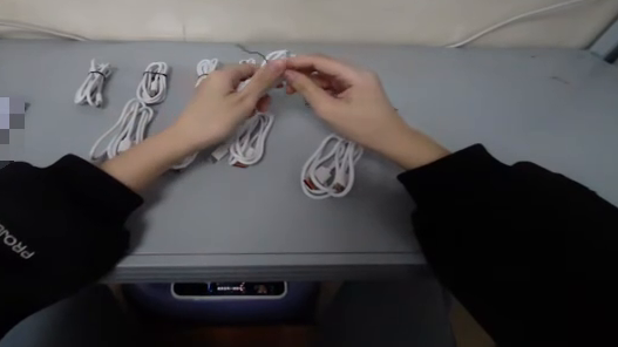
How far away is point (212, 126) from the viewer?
26.6 centimetres

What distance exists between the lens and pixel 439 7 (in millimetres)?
506

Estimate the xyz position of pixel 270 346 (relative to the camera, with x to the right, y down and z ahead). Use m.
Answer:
(-0.060, 0.284, 0.585)

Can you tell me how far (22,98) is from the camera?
1.127 feet

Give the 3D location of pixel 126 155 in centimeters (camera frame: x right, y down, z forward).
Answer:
(-12.8, -1.3, 25.0)

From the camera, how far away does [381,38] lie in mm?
545

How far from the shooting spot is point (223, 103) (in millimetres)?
269

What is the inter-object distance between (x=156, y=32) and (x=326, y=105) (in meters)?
0.354

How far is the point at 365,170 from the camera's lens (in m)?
0.361

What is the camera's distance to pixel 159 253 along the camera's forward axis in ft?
0.899

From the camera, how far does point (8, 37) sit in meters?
0.427

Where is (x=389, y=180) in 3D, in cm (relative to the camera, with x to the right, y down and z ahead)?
(6.7, 0.4, 35.3)

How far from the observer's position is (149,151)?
0.254 m
